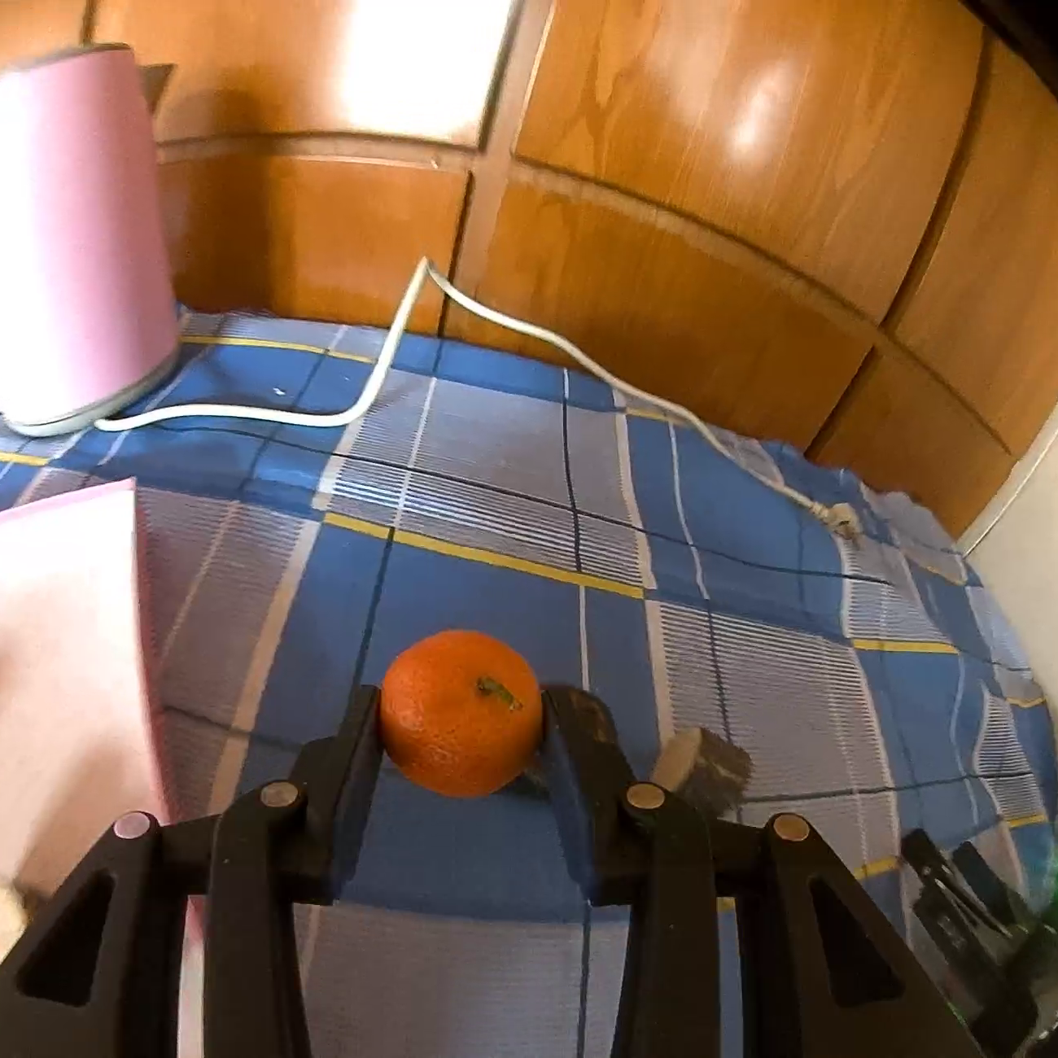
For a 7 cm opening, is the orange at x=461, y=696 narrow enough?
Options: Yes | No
Yes
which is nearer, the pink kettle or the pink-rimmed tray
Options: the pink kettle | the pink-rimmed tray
the pink-rimmed tray
